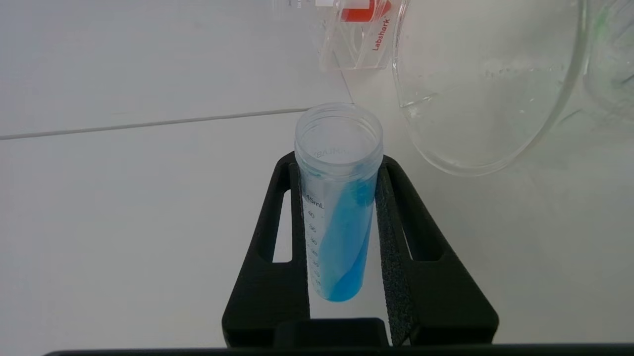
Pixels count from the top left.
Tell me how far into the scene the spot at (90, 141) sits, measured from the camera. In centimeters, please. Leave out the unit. 33.8
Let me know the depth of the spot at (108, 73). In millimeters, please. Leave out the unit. 380
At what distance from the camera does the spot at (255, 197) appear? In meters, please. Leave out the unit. 0.342
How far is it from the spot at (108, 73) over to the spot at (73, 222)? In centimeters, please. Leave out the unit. 18.7
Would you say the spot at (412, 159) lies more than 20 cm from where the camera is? Yes
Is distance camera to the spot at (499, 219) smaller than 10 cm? No
